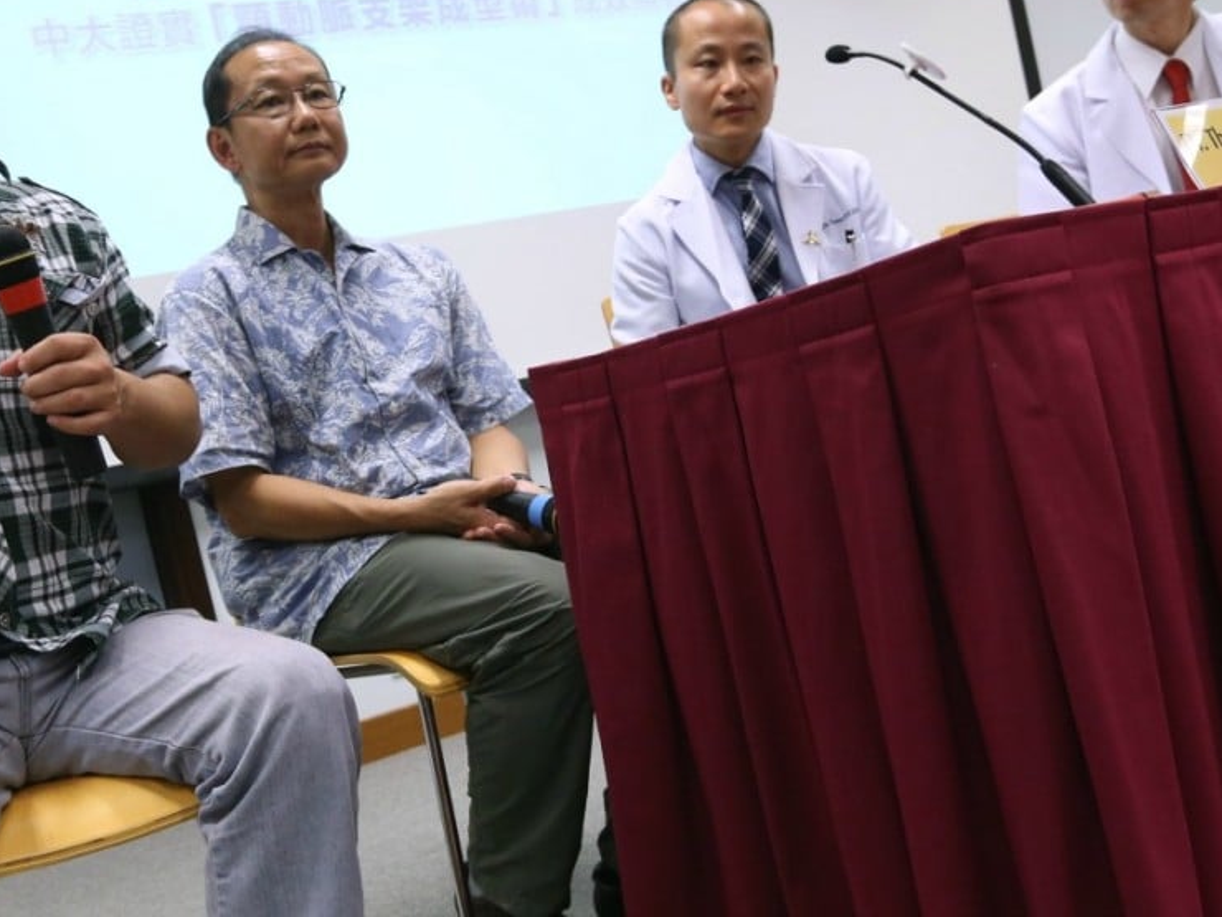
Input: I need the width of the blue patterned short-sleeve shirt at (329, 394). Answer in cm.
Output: Approximately 49.8 centimeters.
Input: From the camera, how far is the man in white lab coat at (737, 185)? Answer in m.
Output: It's 2.736 meters away.
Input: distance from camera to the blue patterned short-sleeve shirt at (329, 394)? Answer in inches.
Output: Somewhere near 93.5 inches.
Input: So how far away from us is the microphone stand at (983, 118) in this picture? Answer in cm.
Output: Looks like 245.9 centimeters.
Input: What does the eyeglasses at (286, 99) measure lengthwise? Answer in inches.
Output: 6.6 inches end to end.
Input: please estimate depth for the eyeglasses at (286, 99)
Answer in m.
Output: Maybe 2.432 meters.
